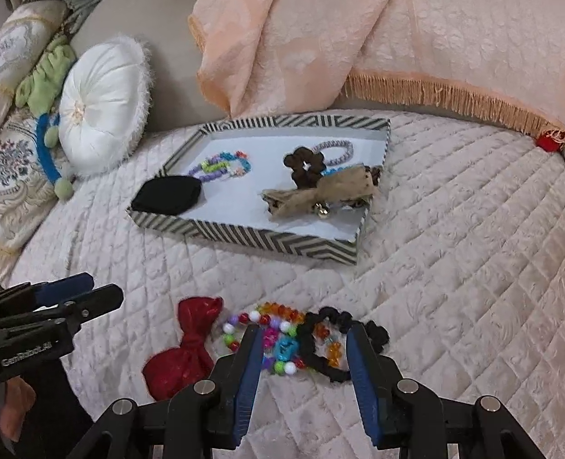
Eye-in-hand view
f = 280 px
- the red bow located at 187,349 → the black pouch located at 168,200 length: 21.7 centimeters
- the black pouch located at 168,200 depth: 35.6 centimeters
- the tray located at 252,240 distance from viewpoint: 28.1 centimeters
- the spot at 457,238 distance from lens: 23.8 centimeters
- farther from lens, the quilt located at 457,258 or the black scrunchie located at 334,349: the quilt
- distance the quilt located at 457,258 to the spot at 376,200: 11.1 centimeters
- the red bow located at 187,349 vs the spot at 100,72 closest: the red bow located at 187,349
- the spot at 444,59 depth value: 32.6 centimeters
